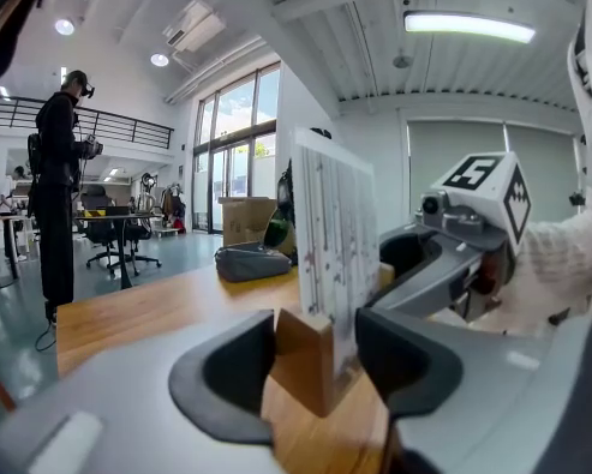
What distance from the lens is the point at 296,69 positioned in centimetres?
156.9

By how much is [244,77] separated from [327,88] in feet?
11.14

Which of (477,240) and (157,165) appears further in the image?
(157,165)

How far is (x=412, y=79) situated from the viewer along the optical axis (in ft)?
5.53

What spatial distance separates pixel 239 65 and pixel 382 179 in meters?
4.63

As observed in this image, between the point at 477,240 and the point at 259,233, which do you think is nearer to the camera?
the point at 477,240

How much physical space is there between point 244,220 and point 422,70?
331.7cm

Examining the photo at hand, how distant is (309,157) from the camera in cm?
7.2

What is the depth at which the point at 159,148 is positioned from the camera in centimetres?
482.6

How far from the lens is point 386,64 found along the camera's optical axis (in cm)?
150.9

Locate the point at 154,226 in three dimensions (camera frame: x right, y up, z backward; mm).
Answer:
(-4177, 246, -4675)

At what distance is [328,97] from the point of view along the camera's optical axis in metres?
2.19

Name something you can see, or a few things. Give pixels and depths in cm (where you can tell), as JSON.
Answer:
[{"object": "card", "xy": [338, 231]}, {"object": "wooden block", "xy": [305, 360], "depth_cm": 7.7}]

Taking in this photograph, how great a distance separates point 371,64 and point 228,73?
4.09m

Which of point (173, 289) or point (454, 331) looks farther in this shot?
point (173, 289)

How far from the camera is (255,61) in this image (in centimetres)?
327.6

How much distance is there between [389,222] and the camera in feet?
8.45

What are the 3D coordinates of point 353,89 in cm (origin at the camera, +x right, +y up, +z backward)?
(84.7, 224.1, -215.9)
